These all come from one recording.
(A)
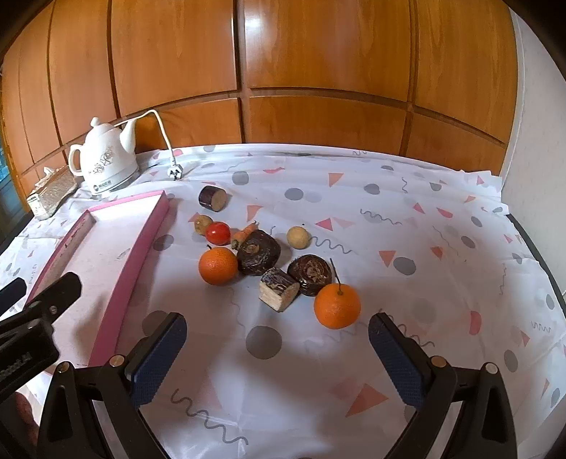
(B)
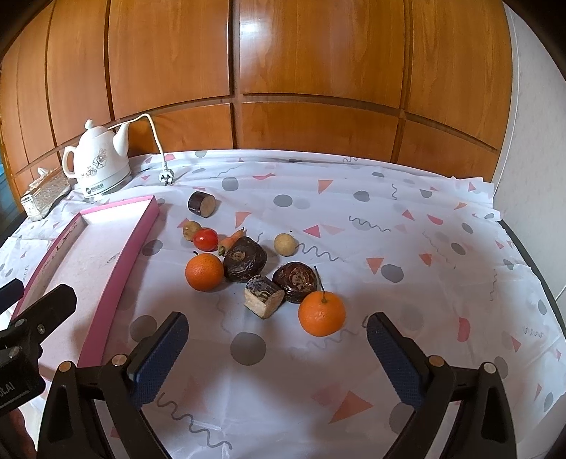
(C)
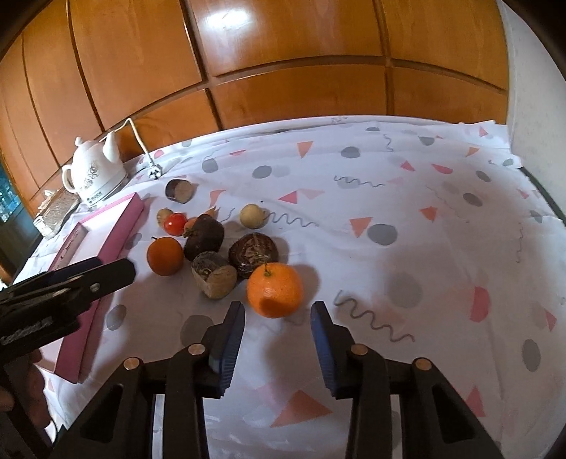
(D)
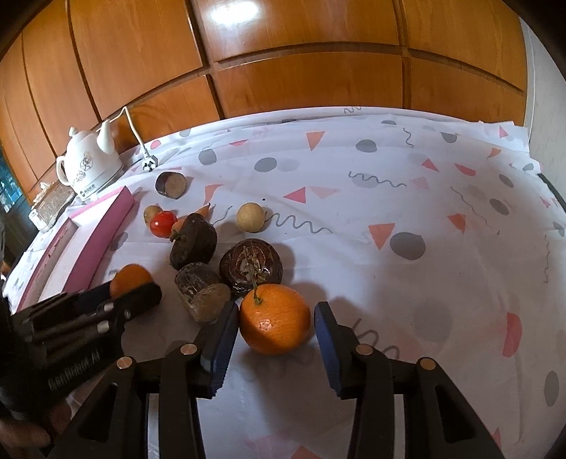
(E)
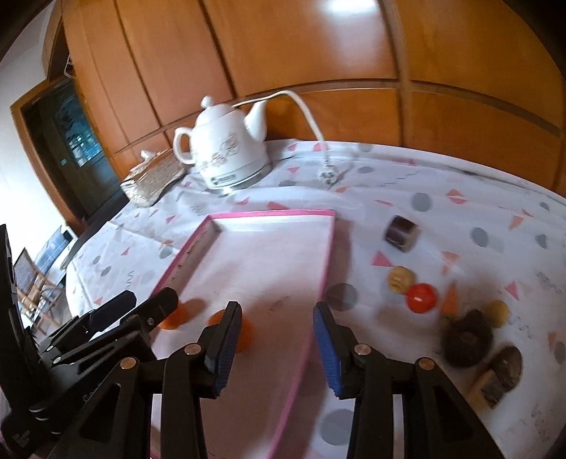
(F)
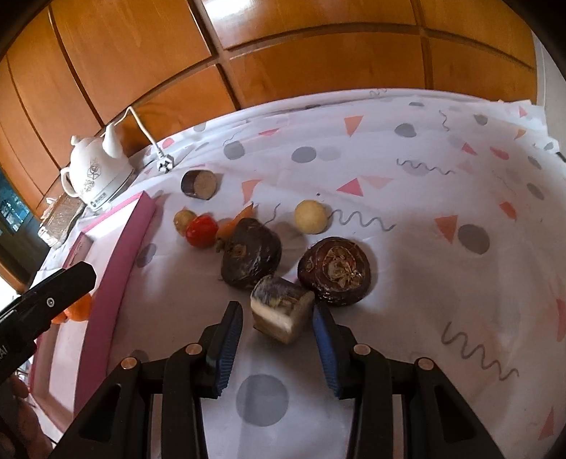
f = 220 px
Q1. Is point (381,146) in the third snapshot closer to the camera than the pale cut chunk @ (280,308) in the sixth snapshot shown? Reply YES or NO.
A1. NO

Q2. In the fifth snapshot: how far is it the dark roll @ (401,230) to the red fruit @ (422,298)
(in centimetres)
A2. about 7.7 cm

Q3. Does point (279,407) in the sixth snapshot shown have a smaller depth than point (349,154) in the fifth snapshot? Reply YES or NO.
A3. YES

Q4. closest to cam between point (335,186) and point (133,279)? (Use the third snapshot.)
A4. point (133,279)

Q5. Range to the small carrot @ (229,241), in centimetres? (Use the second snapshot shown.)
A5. about 24.9 cm

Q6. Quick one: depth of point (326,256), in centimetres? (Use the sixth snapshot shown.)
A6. about 12.7 cm

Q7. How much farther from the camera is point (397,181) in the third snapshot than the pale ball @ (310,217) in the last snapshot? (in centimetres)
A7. 9.8 cm

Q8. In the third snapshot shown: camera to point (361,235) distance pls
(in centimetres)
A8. about 20.2 cm

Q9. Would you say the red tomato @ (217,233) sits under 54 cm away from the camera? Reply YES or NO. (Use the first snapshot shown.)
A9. YES

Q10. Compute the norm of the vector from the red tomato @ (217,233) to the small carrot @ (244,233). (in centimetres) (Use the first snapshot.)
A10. about 3.2 cm

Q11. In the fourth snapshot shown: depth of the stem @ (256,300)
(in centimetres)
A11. about 10.3 cm

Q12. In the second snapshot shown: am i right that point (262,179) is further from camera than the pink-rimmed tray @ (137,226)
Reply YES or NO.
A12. YES

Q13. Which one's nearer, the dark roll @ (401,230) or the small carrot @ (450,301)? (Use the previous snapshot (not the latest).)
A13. the small carrot

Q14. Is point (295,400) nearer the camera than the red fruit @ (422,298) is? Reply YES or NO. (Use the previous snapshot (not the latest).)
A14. YES

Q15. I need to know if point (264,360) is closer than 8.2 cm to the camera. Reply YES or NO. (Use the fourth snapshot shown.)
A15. NO

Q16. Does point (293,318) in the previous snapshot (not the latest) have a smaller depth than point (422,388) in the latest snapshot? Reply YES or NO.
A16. NO

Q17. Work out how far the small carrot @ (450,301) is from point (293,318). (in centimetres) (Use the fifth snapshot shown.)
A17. about 15.2 cm

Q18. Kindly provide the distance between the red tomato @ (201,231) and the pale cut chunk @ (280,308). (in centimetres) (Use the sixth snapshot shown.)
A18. about 11.0 cm

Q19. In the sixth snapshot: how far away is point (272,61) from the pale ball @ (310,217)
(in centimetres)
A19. about 34.3 cm

